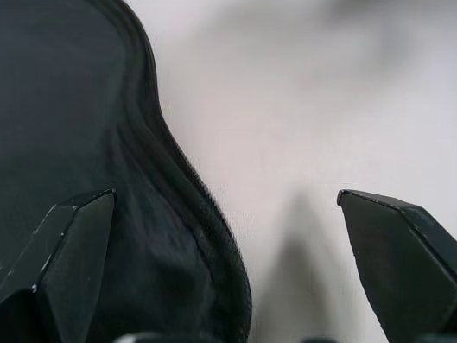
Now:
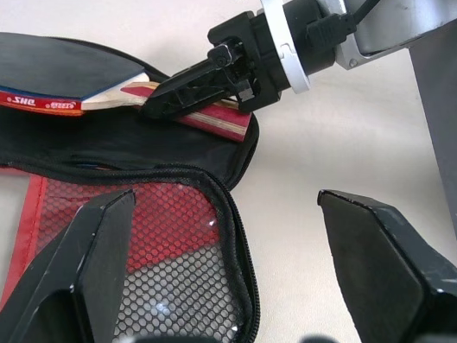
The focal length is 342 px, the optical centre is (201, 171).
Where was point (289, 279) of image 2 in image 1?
[348, 153]
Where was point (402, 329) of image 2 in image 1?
on the gripper
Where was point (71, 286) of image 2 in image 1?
on the gripper
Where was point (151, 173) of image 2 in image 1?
moved
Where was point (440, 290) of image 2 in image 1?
on the gripper
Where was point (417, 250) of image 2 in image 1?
on the gripper
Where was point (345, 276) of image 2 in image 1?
on the gripper
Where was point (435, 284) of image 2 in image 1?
on the gripper
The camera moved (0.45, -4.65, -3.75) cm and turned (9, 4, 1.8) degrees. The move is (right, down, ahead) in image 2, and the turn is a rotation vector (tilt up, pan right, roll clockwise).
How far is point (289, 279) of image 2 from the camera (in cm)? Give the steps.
Same point in image 1: (348, 153)
Lens distortion: small
With the camera's turn undone = (348, 153) rotated by (-9, -4, -1.8) degrees = (321, 202)
Disparity in y = 202 − 279 = -77 px
Pixels from centre = 202 − 171 = 31 px
Depth = (focal length × move down − pixels from centre × move ahead) ÷ disparity = (342 × (-4.65) − 31 × (-3.75)) ÷ (-77) = (-1590.3 − (-116.25)) ÷ (-77) = -1474.05 ÷ (-77) = 19.1 cm
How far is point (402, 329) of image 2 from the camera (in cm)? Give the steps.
Same point in image 1: it moves with the camera, so can't triangulate
Depth ≈ 6.5 cm
